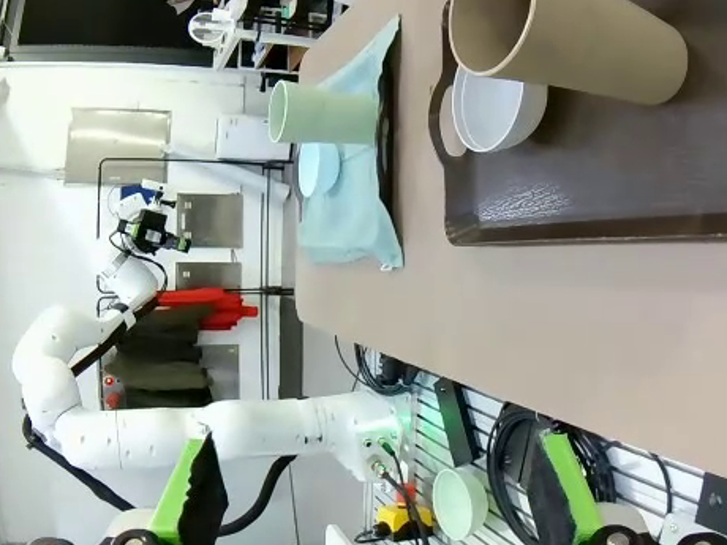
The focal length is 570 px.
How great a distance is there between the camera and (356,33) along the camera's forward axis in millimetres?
935

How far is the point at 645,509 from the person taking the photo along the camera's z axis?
0.548 m

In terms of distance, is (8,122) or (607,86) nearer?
(607,86)

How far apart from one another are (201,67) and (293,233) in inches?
59.51

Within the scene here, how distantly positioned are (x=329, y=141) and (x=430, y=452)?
0.566m

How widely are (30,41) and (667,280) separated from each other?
465.7 cm

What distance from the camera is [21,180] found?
3677mm

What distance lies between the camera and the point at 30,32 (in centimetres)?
365.2

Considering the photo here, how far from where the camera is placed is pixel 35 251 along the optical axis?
3744mm

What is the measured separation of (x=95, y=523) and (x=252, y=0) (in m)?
3.926

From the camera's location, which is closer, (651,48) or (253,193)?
(651,48)

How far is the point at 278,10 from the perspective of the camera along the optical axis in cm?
303.2

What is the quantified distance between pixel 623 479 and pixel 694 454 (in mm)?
264

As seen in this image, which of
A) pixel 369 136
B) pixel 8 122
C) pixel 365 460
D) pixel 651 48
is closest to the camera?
pixel 651 48

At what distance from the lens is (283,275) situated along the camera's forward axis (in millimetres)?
4555

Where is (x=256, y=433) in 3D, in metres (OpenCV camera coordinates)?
(-0.187, 0.281, 0.964)

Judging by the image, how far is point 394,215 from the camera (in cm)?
80.3

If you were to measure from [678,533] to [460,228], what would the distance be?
40.6cm

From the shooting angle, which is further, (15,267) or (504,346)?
(15,267)

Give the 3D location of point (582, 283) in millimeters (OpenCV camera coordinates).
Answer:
(188, 9, 468)

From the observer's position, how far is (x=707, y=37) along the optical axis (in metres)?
0.329

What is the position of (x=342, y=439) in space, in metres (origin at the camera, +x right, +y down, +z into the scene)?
(-0.040, 0.314, 1.046)

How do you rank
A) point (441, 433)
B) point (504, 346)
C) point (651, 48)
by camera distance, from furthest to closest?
1. point (441, 433)
2. point (504, 346)
3. point (651, 48)
